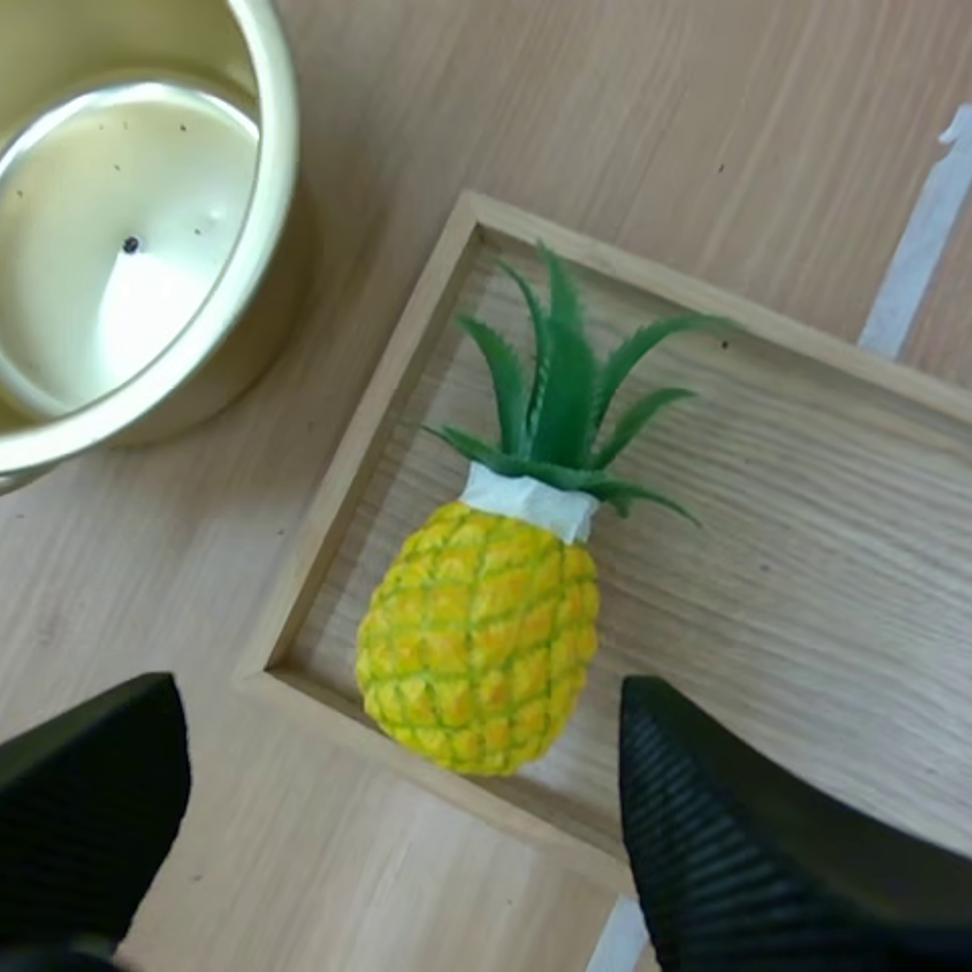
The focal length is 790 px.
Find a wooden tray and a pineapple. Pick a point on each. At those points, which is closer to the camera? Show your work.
Wooden tray: at (898, 602), depth ~ 21.8 cm
Pineapple: at (474, 649), depth ~ 17.4 cm
Compare the depths: 17.4 < 21.8
Closer: pineapple
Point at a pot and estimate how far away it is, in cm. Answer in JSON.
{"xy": [69, 171], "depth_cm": 26.7}
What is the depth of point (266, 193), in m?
0.184
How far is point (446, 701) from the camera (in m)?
0.175
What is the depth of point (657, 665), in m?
0.225
